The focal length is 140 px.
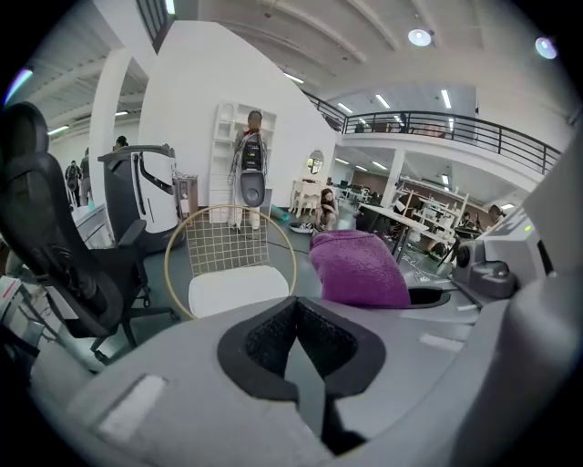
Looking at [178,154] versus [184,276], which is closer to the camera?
[184,276]

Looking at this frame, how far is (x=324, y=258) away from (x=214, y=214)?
83.74 inches

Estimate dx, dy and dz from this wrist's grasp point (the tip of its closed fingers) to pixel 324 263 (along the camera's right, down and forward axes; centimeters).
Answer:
(1.9, -2.8, 0.4)

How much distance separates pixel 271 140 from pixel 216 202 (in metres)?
1.428

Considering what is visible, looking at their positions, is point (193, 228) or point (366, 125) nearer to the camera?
point (193, 228)

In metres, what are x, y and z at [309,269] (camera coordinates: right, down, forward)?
(0.175, 0.398, 1.462)

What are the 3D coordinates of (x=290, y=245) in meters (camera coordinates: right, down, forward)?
(-0.015, 0.063, 0.671)

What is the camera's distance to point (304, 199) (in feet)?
9.640

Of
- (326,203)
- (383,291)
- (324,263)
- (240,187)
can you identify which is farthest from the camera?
(326,203)

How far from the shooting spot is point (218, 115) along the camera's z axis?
154.3cm

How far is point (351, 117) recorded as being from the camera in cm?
416.0

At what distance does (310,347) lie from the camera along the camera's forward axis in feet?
0.273

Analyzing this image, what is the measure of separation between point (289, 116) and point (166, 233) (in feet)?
9.004

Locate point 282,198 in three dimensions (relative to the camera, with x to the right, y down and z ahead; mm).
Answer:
(-225, -757, 2938)

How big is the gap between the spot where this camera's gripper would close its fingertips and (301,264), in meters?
1.450

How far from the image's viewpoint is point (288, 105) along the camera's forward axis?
2035 millimetres

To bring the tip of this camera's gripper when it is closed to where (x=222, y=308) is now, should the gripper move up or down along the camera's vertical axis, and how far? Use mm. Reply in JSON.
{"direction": "down", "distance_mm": 220}

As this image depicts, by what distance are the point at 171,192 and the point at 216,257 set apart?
2.685 feet

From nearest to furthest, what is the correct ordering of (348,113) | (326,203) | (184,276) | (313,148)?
(184,276), (326,203), (313,148), (348,113)

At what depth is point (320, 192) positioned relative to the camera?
292.7 cm

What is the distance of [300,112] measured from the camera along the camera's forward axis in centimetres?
222.9

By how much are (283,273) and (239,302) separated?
0.860m

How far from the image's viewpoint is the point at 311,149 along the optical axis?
277.7cm

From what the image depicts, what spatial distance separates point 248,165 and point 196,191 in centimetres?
114.5

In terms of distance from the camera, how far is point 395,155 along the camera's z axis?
3.294 metres

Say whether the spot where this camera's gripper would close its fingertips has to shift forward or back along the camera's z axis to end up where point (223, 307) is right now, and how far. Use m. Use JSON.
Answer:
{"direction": "forward", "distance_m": 0.323}

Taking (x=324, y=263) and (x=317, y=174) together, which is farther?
(x=317, y=174)
